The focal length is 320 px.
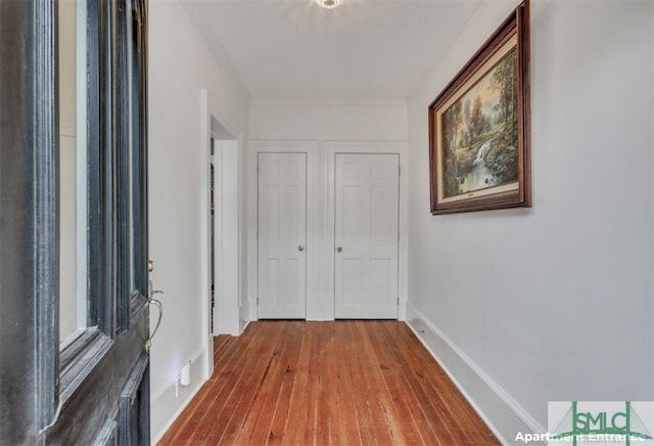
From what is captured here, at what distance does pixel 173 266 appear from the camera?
1841 millimetres

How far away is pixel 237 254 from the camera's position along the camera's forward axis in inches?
124

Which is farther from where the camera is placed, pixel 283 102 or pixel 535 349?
pixel 283 102

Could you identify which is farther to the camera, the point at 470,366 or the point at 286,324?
the point at 286,324

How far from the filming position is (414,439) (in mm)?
1720

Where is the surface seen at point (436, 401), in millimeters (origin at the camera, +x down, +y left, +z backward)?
(1168, -720, -2068)

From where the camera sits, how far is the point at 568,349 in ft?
4.18

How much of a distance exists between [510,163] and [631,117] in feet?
2.02

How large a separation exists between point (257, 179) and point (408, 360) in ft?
8.07

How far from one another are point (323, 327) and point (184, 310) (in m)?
1.80

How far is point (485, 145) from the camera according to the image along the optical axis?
186cm

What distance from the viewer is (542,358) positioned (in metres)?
1.43

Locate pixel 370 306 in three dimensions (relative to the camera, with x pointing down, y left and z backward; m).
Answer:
(0.99, -0.51, -3.73)

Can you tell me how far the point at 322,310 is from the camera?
370cm

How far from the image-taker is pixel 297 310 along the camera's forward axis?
146 inches

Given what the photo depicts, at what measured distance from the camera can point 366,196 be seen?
12.2ft

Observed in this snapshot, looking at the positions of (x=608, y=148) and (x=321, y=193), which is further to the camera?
(x=321, y=193)

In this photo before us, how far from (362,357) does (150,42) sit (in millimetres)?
2638

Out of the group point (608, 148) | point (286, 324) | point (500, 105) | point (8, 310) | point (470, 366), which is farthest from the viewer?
point (286, 324)

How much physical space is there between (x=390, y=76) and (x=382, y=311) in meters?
2.55

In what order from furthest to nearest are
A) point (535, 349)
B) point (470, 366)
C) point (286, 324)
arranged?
point (286, 324) > point (470, 366) > point (535, 349)

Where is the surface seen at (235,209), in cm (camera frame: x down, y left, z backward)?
(-14, 91, -313)

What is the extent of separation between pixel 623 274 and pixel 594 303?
0.17m
